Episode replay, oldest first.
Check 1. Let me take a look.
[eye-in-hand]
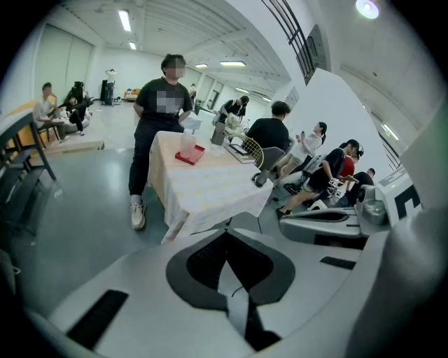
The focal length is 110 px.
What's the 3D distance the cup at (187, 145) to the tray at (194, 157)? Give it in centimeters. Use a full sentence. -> The Euclidean distance from the cup at (187, 145) to the tray at (194, 157) measures 8.5cm.
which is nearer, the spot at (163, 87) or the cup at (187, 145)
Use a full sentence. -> Weighing the spot at (163, 87) against the cup at (187, 145) for camera distance, the nearer is the cup at (187, 145).
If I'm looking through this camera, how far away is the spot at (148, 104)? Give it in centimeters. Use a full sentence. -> Seen from the camera, the spot at (148, 104) lies at a depth of 71.8cm.
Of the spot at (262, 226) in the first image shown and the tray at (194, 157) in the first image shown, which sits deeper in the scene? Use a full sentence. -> Comparing the spot at (262, 226) in the first image shown with the tray at (194, 157) in the first image shown, the object at greater depth is the spot at (262, 226) in the first image shown.
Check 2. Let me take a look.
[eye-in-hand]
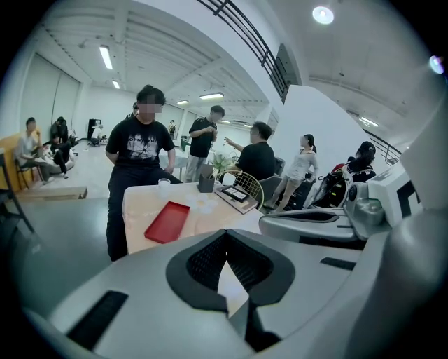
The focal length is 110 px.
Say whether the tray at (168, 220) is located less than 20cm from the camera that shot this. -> no
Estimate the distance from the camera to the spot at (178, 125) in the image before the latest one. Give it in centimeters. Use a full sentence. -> Seen from the camera, the spot at (178, 125) in the image before the latest one lies at a depth of 97.0cm.
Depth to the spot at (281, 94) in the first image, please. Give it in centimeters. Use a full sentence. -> Looking through the camera, the spot at (281, 94) in the first image is about 212.2cm away.
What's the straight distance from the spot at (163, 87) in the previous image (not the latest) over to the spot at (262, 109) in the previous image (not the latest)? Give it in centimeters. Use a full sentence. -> The Euclidean distance from the spot at (163, 87) in the previous image (not the latest) to the spot at (262, 109) in the previous image (not the latest) measures 520.5cm.
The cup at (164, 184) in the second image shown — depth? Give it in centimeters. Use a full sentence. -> The distance from the camera to the cup at (164, 184) in the second image shown is 44.2cm.
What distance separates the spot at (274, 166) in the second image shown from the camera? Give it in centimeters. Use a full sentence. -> Seen from the camera, the spot at (274, 166) in the second image shown lies at a depth of 110.3cm.
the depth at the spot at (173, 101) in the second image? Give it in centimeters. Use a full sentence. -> The estimated depth of the spot at (173, 101) in the second image from the camera is 438.2cm.
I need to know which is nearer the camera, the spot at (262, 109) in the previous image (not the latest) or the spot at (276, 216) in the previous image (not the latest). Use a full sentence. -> Comparing how far the spot at (262, 109) in the previous image (not the latest) and the spot at (276, 216) in the previous image (not the latest) are from the camera, the nearer is the spot at (276, 216) in the previous image (not the latest).
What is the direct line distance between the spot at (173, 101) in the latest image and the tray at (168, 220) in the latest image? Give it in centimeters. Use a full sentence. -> The segment joining the spot at (173, 101) in the latest image and the tray at (168, 220) in the latest image has a length of 627.2cm.
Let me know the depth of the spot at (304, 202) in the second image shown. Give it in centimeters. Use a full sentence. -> The photo places the spot at (304, 202) in the second image shown at a depth of 210.2cm.
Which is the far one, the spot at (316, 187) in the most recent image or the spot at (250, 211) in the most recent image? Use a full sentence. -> Of the spot at (316, 187) in the most recent image and the spot at (250, 211) in the most recent image, the one with the larger depth is the spot at (316, 187) in the most recent image.
